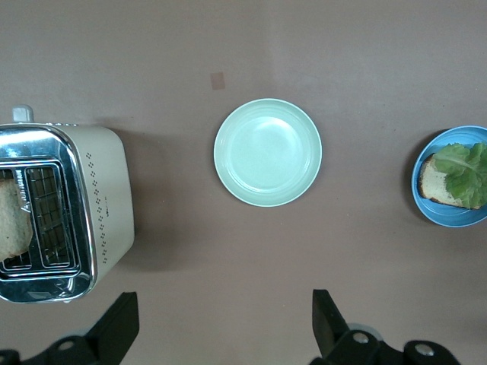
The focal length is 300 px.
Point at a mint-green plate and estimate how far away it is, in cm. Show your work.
Position in the image: (268, 144)
Edges: (214, 152), (321, 152)
Span in pixels = 321 - 214 = 107 px
Actual span: about 20.0 cm
Depth = focal length * actual span / span in pixels = 300 * 20.0 / 107 = 56.1 cm
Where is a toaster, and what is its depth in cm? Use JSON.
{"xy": [66, 167], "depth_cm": 37.9}
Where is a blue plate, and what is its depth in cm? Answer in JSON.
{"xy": [447, 216], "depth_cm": 58.6}
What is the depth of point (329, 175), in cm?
57.7
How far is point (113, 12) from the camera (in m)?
0.511
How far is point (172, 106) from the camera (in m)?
0.544
